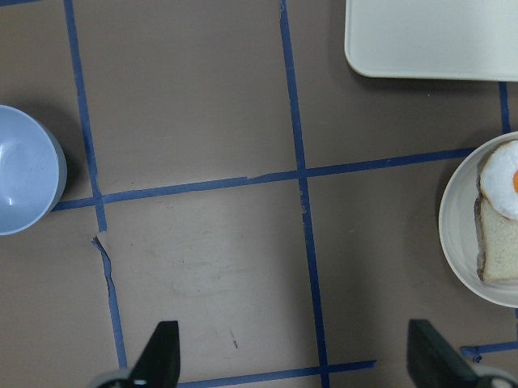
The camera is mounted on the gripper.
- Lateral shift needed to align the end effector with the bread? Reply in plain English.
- Close to 0.252 m to the right.
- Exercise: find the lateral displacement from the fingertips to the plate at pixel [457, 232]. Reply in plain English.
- Just about 0.213 m to the right.
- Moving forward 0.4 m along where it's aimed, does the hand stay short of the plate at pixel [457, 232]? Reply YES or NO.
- NO
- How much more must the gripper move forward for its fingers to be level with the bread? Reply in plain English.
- I'd say 0.262 m.
